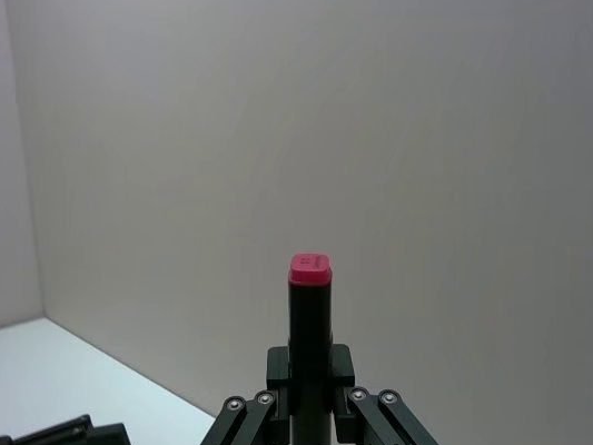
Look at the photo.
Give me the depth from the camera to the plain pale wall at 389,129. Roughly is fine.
32 cm.
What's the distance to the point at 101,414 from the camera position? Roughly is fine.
53 cm.
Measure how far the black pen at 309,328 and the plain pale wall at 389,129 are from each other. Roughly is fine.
22 cm.
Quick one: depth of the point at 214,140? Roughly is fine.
45 cm.
